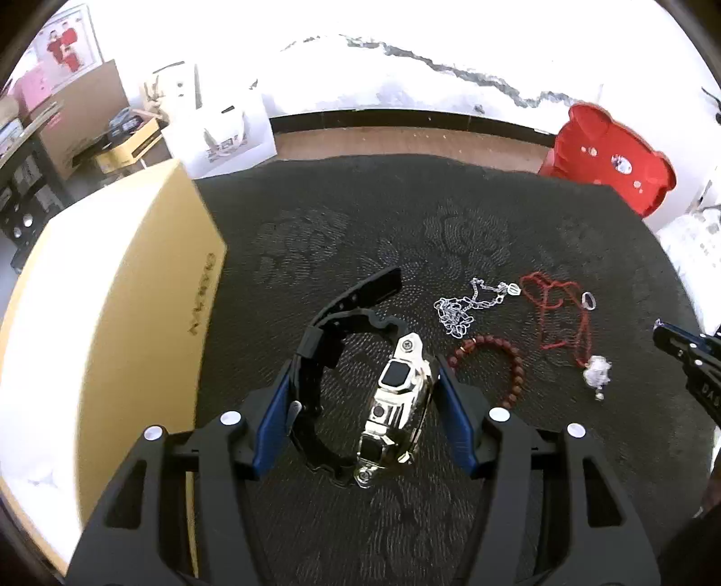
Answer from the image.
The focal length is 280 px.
How much distance separates the camera from the shiny metal case at pixel 397,406? A rough figure will do.
Answer:
7 centimeters
Of the two, the surface at 483,281 and the surface at 472,435, which one is farther back?
Answer:
The surface at 483,281
Checking: how far is the surface at 481,293 from my camera right now? A rough figure will do.
Answer:
22 centimeters
